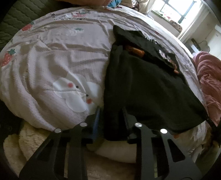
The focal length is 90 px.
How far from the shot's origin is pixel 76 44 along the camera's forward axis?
19.5cm

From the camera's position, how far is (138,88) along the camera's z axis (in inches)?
7.00

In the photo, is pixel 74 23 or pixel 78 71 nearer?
pixel 78 71

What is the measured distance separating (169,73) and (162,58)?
7.5 cm

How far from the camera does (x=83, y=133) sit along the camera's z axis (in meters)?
0.068

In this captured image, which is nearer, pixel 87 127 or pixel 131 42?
pixel 87 127

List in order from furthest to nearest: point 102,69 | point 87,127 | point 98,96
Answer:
point 102,69, point 98,96, point 87,127

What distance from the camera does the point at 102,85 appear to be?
0.530ft

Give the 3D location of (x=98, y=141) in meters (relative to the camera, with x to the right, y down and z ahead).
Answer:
(-0.019, 0.085, 0.116)

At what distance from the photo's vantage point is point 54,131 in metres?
0.061

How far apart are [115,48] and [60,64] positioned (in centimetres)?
15.8

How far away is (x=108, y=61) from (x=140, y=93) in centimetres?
10.5

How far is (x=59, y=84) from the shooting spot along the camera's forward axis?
129 millimetres

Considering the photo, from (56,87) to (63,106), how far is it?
36 millimetres

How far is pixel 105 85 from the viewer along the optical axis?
16.0 cm

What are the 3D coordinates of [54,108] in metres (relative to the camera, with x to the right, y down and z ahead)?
(-0.087, 0.032, 0.109)

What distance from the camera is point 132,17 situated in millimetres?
493

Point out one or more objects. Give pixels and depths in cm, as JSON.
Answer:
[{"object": "black garment", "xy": [144, 85], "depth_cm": 18.8}, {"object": "white bedspread", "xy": [61, 55], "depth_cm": 15.9}]
